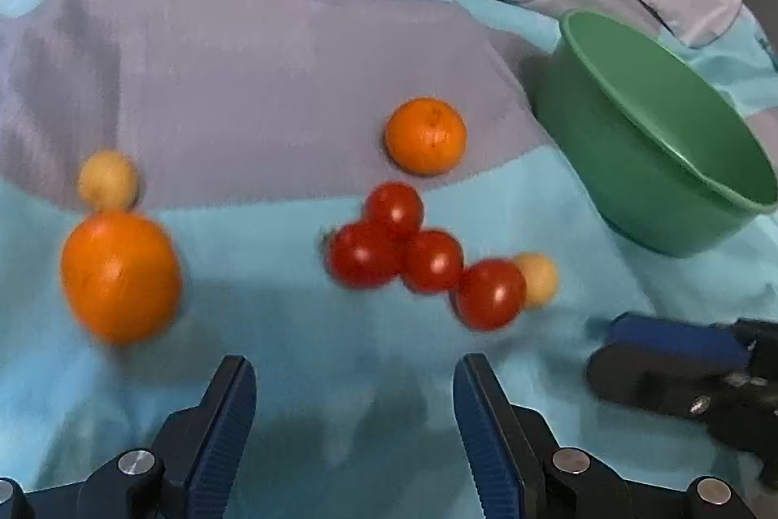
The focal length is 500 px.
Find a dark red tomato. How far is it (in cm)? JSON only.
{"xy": [493, 286], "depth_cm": 20.1}
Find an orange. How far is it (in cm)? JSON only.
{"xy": [122, 282], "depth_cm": 14.1}
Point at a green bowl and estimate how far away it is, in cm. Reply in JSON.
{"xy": [669, 161], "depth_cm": 23.1}
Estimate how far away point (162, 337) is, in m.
0.168
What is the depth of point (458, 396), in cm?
11.1
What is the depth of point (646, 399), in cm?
12.7
